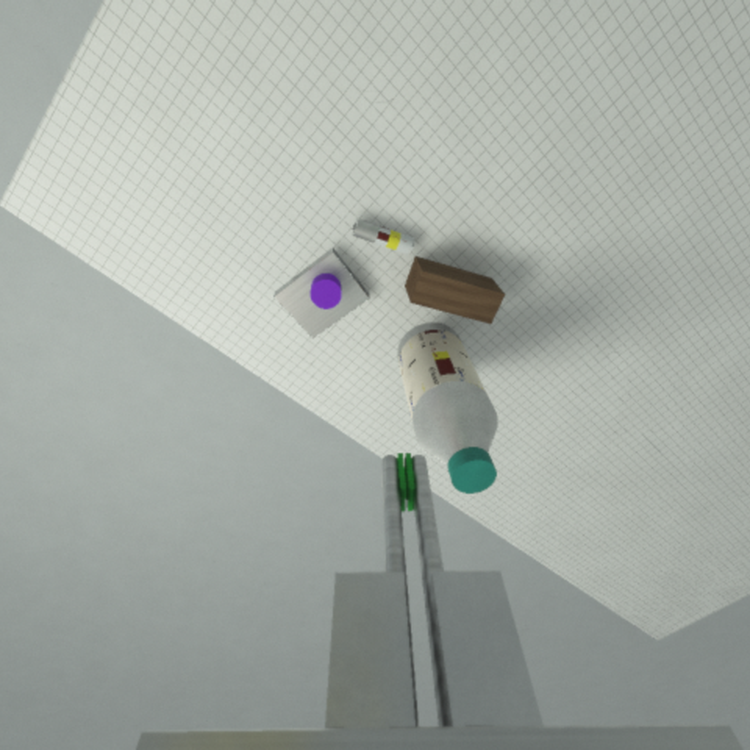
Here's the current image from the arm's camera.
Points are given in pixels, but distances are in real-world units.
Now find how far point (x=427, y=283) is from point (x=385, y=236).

~51 millimetres

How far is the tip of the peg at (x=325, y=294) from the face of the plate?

~15 millimetres

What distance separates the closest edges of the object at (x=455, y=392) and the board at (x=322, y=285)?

~53 millimetres

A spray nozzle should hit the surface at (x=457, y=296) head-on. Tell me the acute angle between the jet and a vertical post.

~0°

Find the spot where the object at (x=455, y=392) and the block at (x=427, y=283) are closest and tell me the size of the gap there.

~26 millimetres

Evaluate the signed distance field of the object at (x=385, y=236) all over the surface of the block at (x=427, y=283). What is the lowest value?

~8 millimetres

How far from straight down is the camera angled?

~32°

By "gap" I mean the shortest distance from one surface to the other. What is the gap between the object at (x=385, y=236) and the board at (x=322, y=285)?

~20 millimetres

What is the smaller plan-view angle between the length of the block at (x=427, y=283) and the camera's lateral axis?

~17°

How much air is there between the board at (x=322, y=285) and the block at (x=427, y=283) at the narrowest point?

~32 millimetres

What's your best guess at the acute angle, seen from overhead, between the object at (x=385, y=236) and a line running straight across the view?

~20°

